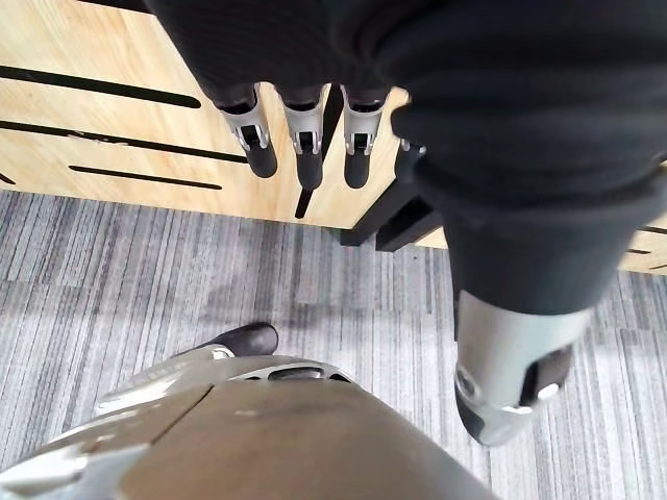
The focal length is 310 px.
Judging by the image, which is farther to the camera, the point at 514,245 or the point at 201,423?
the point at 201,423

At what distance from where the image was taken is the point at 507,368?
0.08 m

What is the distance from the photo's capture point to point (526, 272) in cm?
6.3

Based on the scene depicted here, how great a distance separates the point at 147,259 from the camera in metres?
0.57

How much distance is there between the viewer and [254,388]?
183 millimetres

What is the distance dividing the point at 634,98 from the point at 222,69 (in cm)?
8.2

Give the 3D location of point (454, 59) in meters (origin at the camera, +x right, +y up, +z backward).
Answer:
(0.017, 0.030, -0.048)

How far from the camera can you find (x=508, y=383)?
0.08 metres

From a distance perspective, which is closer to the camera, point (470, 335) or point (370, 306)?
point (470, 335)

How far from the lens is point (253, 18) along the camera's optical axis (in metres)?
0.06

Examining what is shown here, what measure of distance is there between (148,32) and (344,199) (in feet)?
0.98

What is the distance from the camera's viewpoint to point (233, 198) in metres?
0.50

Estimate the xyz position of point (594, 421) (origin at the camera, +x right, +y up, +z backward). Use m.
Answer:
(0.528, -0.341, -0.663)

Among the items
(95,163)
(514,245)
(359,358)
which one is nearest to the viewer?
(514,245)

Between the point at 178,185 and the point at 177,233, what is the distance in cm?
16.0

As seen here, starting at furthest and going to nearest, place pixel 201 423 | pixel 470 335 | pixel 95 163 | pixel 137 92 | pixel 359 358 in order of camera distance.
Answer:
pixel 359 358 → pixel 95 163 → pixel 137 92 → pixel 201 423 → pixel 470 335

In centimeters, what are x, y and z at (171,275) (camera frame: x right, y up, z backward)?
(-31.1, -3.0, -57.5)

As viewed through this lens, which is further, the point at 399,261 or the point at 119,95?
the point at 399,261

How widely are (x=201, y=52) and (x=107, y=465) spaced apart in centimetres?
15.7

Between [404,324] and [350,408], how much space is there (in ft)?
1.67

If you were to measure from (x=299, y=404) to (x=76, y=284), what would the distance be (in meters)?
0.58

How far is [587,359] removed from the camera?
70.1cm

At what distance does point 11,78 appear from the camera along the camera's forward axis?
27.5cm
